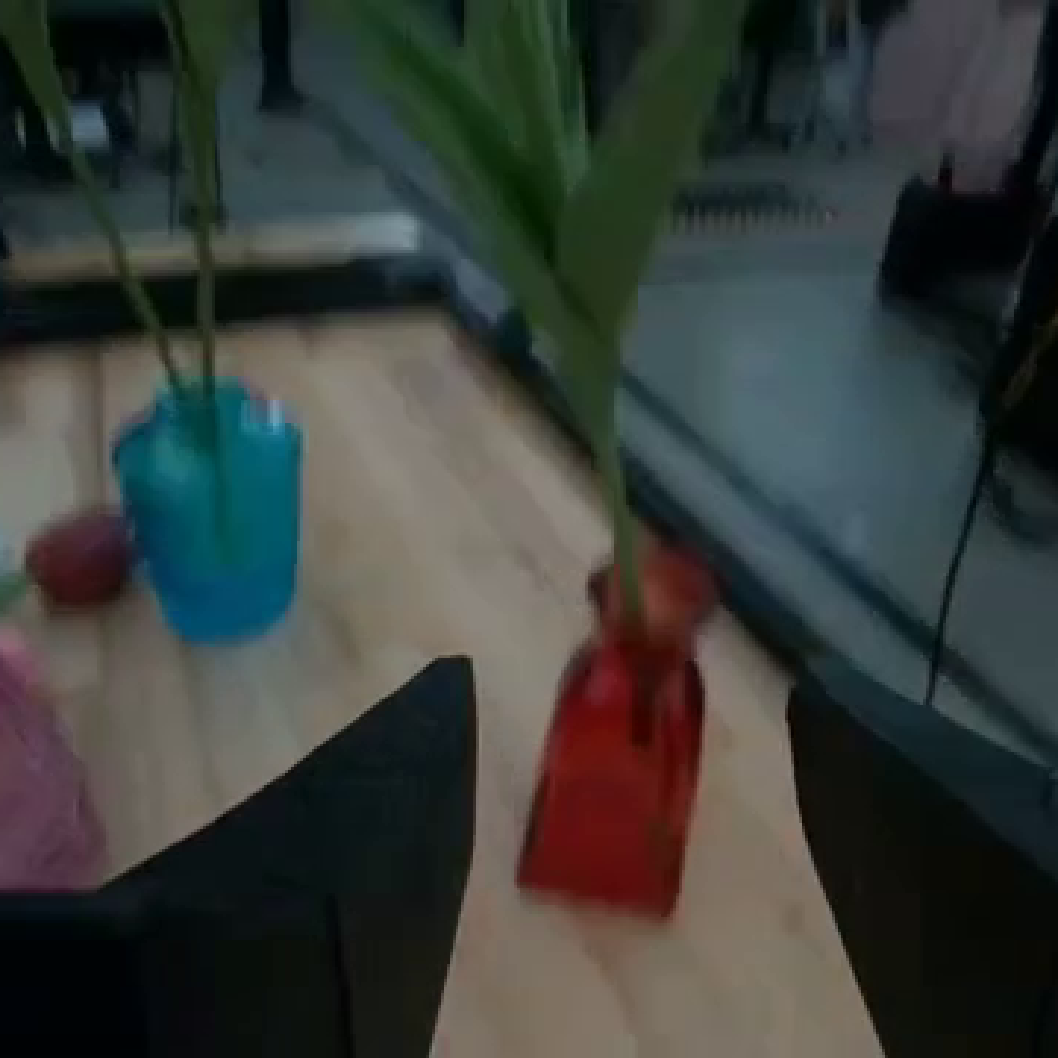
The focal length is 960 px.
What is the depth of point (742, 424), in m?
2.316
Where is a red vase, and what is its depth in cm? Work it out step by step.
Position in the image: (618, 762)
Endpoints: (557, 711), (701, 741)
Size in the image = sqrt((701 - 557)^2 + (741 - 711)^2) = 147 px
Real size: about 4.3 cm
Distance from the camera = focal length * real size / size in the image = 960 * 4.3 / 147 = 28.1 cm
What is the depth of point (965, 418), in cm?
243.1
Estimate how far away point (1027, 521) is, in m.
2.048
